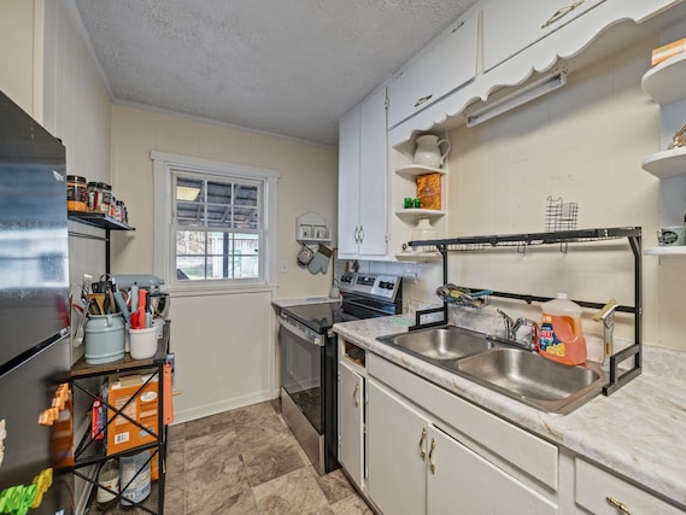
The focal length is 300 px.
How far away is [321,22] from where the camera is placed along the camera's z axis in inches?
57.8

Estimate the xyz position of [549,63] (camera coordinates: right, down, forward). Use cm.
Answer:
(75, -70, 107)

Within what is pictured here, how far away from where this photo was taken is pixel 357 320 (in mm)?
2037

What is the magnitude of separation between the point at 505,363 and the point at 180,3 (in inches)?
85.9

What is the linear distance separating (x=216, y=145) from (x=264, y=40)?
124 cm

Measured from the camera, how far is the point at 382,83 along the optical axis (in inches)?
78.3

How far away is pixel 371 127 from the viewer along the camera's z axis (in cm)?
210

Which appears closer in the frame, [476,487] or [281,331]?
[476,487]

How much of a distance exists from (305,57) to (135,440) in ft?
7.04

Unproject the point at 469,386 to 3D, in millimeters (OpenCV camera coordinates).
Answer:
(419, 425, 981)

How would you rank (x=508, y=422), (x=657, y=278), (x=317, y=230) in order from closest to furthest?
(x=508, y=422)
(x=657, y=278)
(x=317, y=230)

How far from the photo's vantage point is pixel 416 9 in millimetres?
1377

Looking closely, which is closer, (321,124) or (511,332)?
(511,332)

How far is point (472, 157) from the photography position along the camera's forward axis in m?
1.74

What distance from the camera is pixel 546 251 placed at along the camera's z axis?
4.50 ft

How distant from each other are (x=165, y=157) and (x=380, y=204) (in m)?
1.74

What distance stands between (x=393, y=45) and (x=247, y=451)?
8.76 ft

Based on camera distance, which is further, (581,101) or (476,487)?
(581,101)

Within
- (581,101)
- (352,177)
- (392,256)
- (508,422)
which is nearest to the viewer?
(508,422)

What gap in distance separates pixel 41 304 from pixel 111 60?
1811 mm

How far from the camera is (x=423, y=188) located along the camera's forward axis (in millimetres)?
1917

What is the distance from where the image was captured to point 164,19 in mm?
1489

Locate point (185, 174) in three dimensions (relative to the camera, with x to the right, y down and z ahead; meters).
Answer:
(-1.30, -0.69, 2.57)
